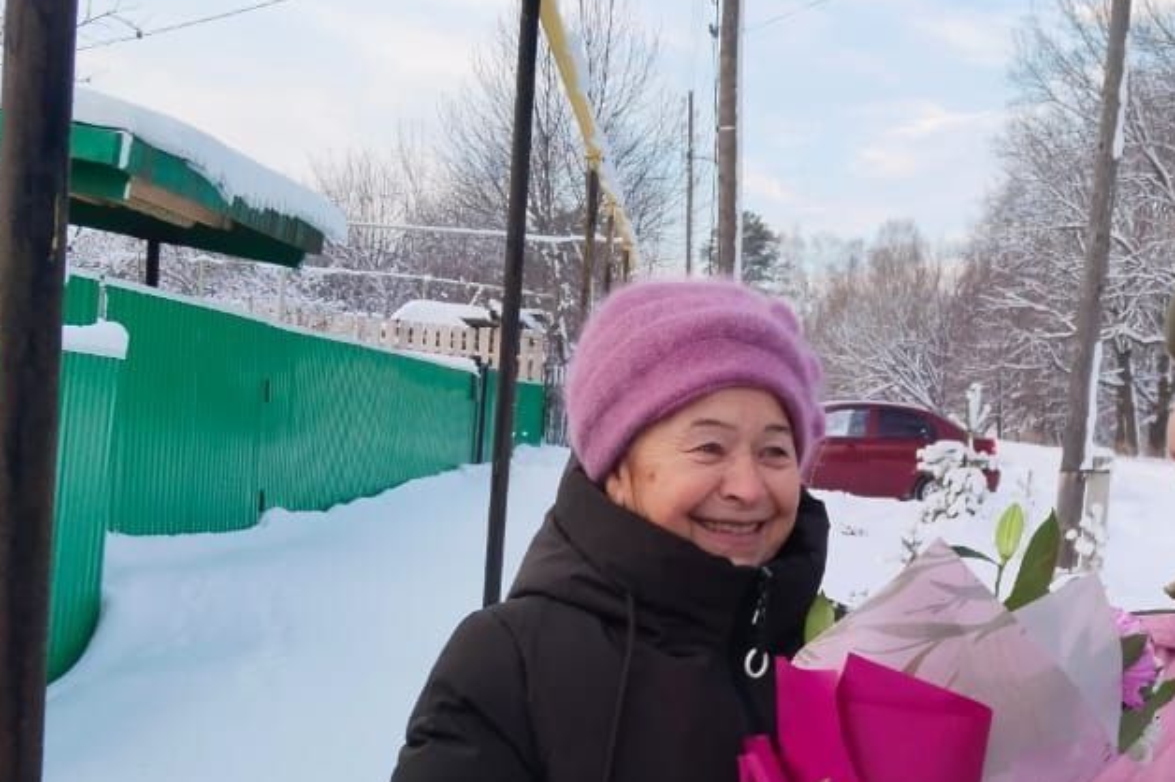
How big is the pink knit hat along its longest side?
My estimate is 0.8 feet.
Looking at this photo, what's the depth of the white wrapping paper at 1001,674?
Somewhere near 6.0 feet.
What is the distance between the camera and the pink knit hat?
I'd estimate 6.6 feet.
